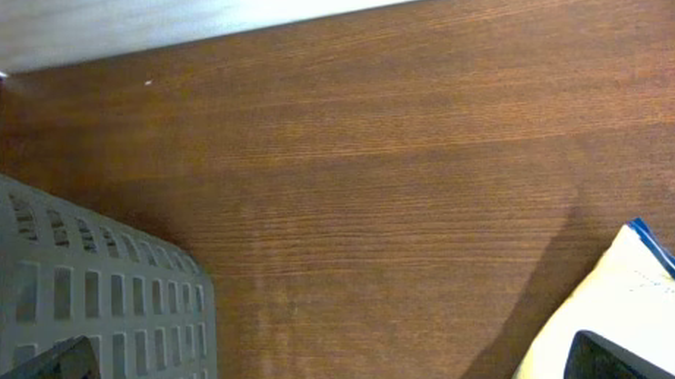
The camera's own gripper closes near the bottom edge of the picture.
To grasp the grey slotted basket at (91, 280), the jaws have to slide left.
The approach-axis offset between the TCP and the grey slotted basket at (91, 280) is 0.167 metres.
